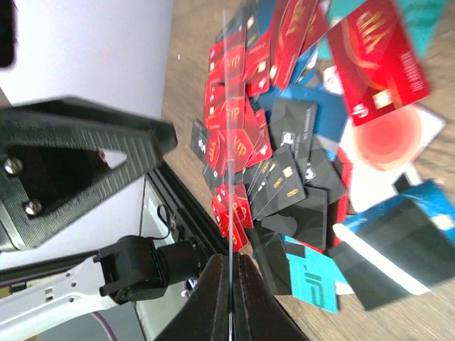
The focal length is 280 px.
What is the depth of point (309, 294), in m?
0.270
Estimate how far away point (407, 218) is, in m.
0.190
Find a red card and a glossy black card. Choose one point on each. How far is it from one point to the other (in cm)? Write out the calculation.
Red card: pixel (378, 67), depth ~ 19.8 cm
Glossy black card: pixel (399, 256), depth ~ 19.7 cm
Gap across the image ~ 13.7 cm
Depth gap = 19.8 - 19.7 = 0.1 cm
Straight-line distance = sqrt(gap across the image**2 + depth gap**2) = sqrt(13.7**2 + 0.1**2) = 13.7 cm
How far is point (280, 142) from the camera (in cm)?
27.9
